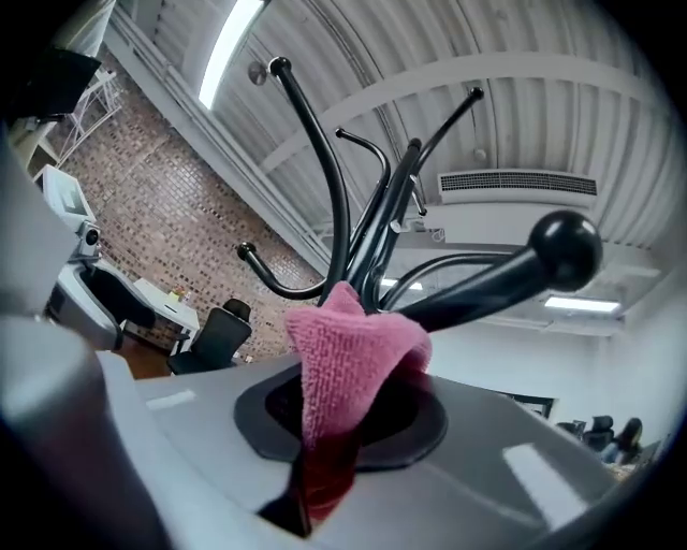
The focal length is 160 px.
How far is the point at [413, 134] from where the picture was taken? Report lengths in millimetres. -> Around 1079 millimetres.
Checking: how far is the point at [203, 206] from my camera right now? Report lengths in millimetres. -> 1595 millimetres, roughly.
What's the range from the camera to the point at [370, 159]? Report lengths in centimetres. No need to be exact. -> Close to 145 centimetres.
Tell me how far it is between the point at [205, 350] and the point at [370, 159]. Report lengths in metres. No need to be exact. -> roughly 2.61 metres
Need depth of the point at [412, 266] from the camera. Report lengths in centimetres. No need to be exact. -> Around 274 centimetres.
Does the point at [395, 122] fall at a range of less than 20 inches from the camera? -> no
